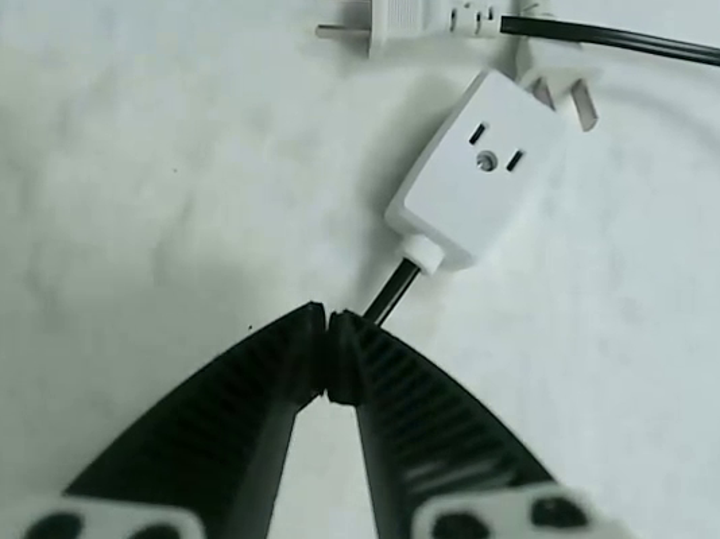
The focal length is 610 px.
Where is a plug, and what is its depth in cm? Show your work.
Pixel: (492, 150)
Endpoints: (414, 261), (530, 97)
Size in pixels = √((530 − 414)² + (261 − 97)²) = 201 px
True size ≈ 5.5 cm
Distance = focal length × true size / size in pixels = 610 × 5.5 / 201 = 16.7 cm
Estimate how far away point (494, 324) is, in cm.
17.4
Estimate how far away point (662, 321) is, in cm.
18.2
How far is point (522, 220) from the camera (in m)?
0.181
